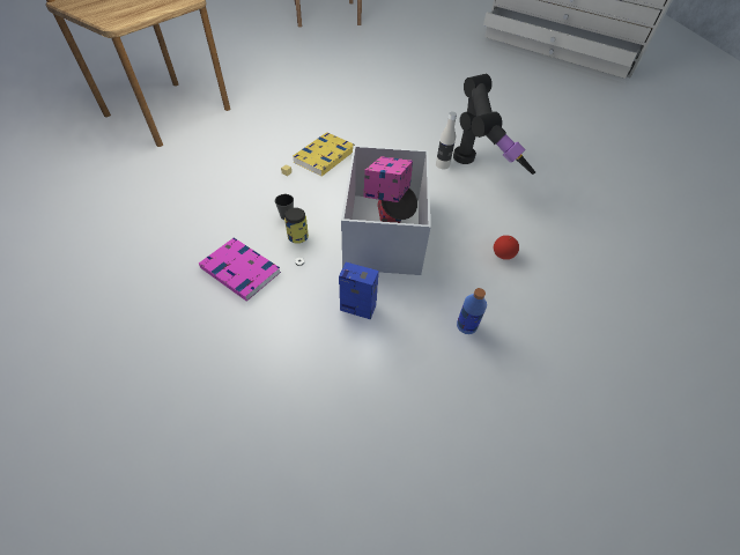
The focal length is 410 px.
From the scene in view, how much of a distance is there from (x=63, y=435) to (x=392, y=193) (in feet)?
3.484

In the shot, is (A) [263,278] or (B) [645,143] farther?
(B) [645,143]

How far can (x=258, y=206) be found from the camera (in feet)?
5.087

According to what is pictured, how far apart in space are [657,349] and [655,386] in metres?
0.130

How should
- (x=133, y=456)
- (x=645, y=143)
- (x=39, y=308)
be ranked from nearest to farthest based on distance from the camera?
1. (x=133, y=456)
2. (x=39, y=308)
3. (x=645, y=143)

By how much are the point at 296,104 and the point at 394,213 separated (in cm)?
96.4

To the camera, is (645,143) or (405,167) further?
(645,143)

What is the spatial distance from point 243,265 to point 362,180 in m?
0.540

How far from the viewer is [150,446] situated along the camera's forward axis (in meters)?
0.998

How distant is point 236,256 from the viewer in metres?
1.358

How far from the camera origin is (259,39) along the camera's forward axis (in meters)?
2.480

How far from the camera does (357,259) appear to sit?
1326 mm

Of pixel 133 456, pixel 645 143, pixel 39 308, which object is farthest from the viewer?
pixel 645 143

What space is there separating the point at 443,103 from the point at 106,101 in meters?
1.633

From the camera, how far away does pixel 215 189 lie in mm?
1605

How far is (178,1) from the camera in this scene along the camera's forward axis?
1586 millimetres

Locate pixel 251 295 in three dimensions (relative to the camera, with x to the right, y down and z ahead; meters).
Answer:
(-0.368, 0.056, 1.284)

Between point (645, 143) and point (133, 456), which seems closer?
point (133, 456)

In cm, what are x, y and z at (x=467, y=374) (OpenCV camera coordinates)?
(27.0, 26.7, 114.6)

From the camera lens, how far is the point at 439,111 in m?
2.025

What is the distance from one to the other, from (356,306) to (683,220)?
4.341ft

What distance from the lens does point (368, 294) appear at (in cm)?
115.4

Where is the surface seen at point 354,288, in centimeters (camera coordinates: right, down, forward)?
(-4.4, 3.1, 115.5)
